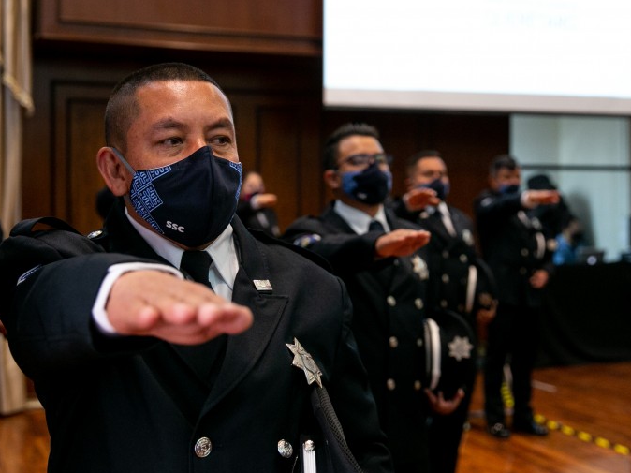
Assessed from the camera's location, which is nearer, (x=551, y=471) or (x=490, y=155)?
(x=551, y=471)

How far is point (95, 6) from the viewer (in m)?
5.36

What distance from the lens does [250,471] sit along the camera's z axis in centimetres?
118

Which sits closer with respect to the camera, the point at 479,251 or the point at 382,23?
the point at 382,23

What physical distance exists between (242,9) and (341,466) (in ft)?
16.7

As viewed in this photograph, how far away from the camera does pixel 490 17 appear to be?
230 inches

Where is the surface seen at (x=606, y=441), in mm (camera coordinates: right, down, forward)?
(1839, 1297, 4823)

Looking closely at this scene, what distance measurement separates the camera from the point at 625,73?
6.21 m

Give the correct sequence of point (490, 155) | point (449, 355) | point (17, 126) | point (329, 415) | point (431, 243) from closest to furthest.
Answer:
1. point (329, 415)
2. point (449, 355)
3. point (431, 243)
4. point (17, 126)
5. point (490, 155)

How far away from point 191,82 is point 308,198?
5148 mm

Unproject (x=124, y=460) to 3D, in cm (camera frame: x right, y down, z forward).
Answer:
(-28, 33, 112)

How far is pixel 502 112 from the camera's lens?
5939 millimetres

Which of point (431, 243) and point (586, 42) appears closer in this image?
point (431, 243)

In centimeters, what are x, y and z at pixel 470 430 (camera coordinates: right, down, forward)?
(104, 130, 511)

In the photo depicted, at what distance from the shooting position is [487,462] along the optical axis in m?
4.45

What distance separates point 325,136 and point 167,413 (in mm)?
5431

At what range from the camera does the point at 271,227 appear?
5.55 m

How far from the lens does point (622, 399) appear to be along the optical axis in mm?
5930

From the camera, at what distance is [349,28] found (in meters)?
5.58

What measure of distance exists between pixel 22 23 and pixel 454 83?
127 inches

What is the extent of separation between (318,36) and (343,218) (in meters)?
3.48

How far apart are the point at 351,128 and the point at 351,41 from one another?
272 centimetres

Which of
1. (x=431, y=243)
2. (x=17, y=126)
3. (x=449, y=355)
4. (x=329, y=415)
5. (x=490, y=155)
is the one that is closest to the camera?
(x=329, y=415)
